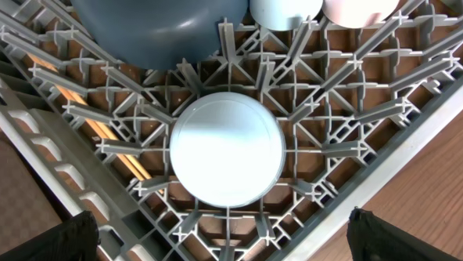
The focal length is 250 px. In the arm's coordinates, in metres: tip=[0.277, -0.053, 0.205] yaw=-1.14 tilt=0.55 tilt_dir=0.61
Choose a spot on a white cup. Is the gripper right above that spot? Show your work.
White cup: at (279, 15)
Where the gripper would land: (233, 196)
Error right in the image: about 0.045 m
Error up in the image: about 0.173 m
Image right, in the arm's axes = (cos(yaw), sin(yaw)) = (cos(-1.14), sin(-1.14)) = (0.418, -0.909)
Image up, in the arm's axes = (-sin(yaw), cos(yaw)) = (0.909, 0.418)
Move = error right * image right + error up * image up = 0.045 * (0.418, -0.909) + 0.173 * (0.909, 0.418) = (0.176, 0.031) m
Target = tip + move = (0.277, -0.053) + (0.176, 0.031) = (0.453, -0.022) m
Length of the move = sqrt(0.176^2 + 0.031^2) = 0.179 m
Lined up (within 0.02 m)? 0.179 >= 0.02, so no
